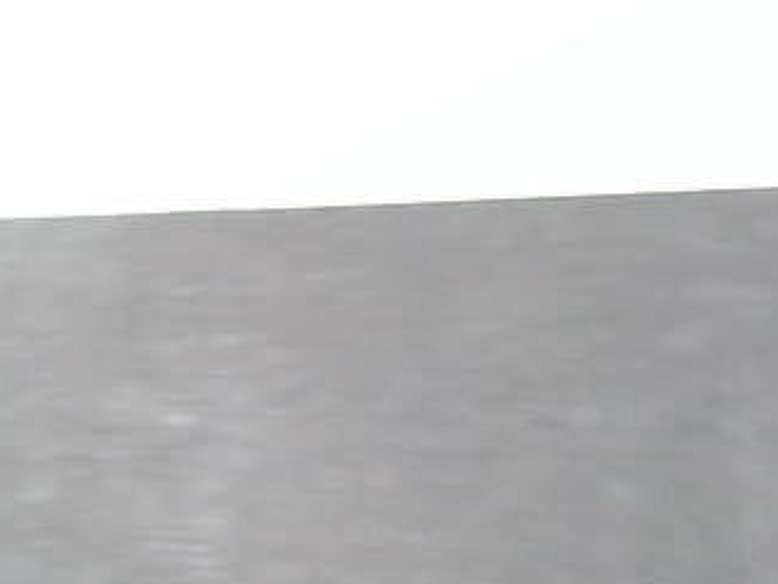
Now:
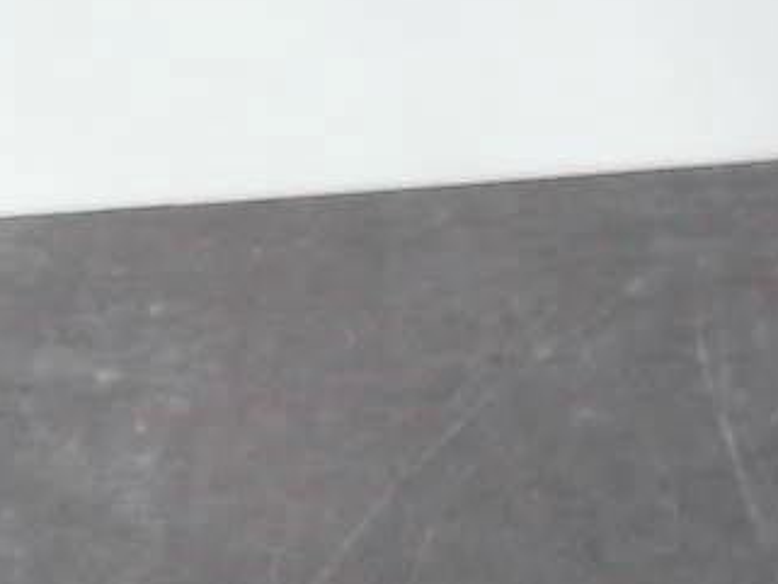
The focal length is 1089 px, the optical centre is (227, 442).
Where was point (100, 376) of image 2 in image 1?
[172, 421]
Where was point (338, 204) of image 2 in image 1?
[394, 218]
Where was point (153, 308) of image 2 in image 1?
[218, 342]
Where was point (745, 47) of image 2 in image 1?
out of view
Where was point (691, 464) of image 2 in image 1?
[715, 556]
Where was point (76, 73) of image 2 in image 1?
[144, 85]
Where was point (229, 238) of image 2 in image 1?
[288, 257]
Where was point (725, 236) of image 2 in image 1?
[770, 282]
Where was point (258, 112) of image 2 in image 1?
[320, 125]
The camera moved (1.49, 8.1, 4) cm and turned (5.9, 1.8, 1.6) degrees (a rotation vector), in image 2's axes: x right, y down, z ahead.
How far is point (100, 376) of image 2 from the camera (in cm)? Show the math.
Match in image 1: (172, 421)
Lens distortion: small
Without the rotation = (172, 421) rotated by (-5.9, -1.8, -1.6) degrees = (138, 535)
Parallax in y = 535 - 376 = 159 px
Pixels from centre = 535 - 442 = 93 px
Depth = (focal length * move down - pixels from centre * move ahead) / parallax = (1089 * 8.1 - 93 * 4) / 159 = (8820.9 - 372) / 159 = 8448.9 / 159 = 53.1 cm
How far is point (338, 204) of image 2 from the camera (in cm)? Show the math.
Match in image 1: (394, 218)
Lens distortion: small
Without the rotation = (394, 218) rotated by (-5.9, -1.8, -1.6) degrees = (352, 330)
Parallax in y = 330 - 204 = 126 px
Pixels from centre = 330 - 442 = -112 px
Depth = (focal length * move down - pixels from centre * move ahead) / parallax = (1089 * 8.1 - (-112) * 4) / 126 = (8820.9 - (-448)) / 126 = 9268.9 / 126 = 73.6 cm
